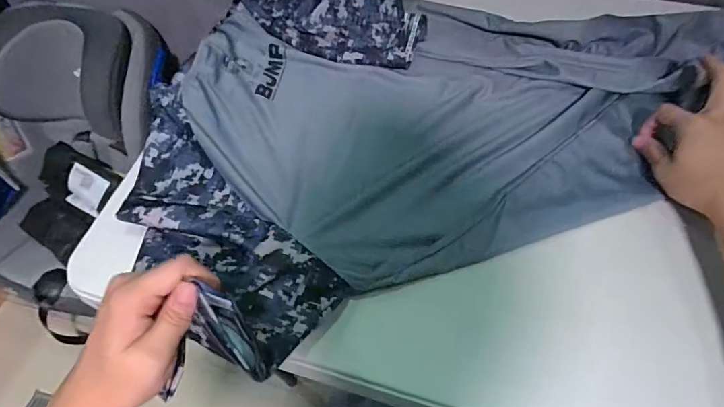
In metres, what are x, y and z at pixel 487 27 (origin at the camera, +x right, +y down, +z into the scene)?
(0.165, -0.228, 0.578)

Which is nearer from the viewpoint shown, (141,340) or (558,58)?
(141,340)

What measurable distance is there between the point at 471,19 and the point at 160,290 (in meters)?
0.500

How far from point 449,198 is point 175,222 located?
0.272 meters

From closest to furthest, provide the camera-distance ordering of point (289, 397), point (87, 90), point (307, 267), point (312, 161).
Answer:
point (307, 267), point (312, 161), point (87, 90), point (289, 397)

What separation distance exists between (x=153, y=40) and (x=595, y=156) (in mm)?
880

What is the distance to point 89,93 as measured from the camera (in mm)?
886

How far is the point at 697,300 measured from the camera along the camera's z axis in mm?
385

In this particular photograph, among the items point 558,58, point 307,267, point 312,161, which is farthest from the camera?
point 558,58

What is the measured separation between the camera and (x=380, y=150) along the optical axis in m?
0.487

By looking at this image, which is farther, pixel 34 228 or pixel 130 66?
pixel 34 228

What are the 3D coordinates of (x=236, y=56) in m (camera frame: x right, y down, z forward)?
(-0.160, -0.187, 0.574)

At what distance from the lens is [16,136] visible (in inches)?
42.09

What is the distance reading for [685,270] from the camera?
40.0cm

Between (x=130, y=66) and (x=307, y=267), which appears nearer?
(x=307, y=267)

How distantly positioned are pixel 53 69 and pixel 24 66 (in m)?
0.050

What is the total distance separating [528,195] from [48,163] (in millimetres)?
1116

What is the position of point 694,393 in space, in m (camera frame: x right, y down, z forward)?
(0.282, 0.161, 0.359)

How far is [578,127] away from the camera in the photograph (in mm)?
495

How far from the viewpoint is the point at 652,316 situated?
1.334 ft

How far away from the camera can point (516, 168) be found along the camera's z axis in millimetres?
466

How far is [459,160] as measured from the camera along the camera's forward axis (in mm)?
478

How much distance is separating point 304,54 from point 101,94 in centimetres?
55.0
